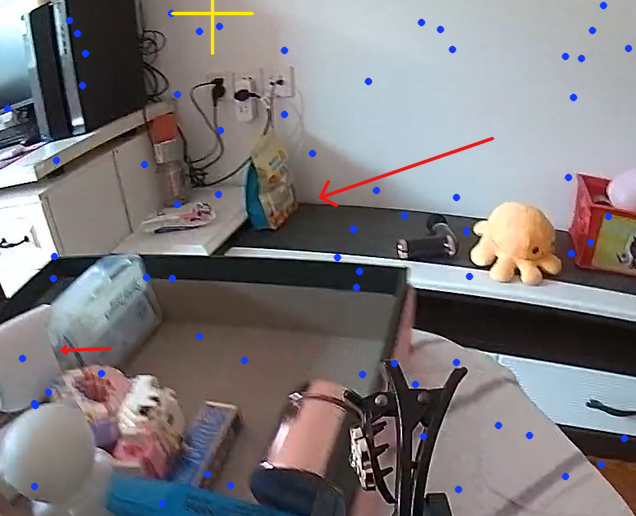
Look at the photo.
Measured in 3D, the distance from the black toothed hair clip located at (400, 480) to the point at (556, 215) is 125.2 cm.
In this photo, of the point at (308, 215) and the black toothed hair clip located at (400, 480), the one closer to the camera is the black toothed hair clip located at (400, 480).
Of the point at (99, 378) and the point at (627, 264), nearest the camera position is the point at (99, 378).
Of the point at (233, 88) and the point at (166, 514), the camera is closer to the point at (166, 514).
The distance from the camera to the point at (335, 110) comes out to 126.7 cm.
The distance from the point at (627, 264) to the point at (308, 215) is 80.2 cm.
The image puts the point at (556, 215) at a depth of 119.9 cm.
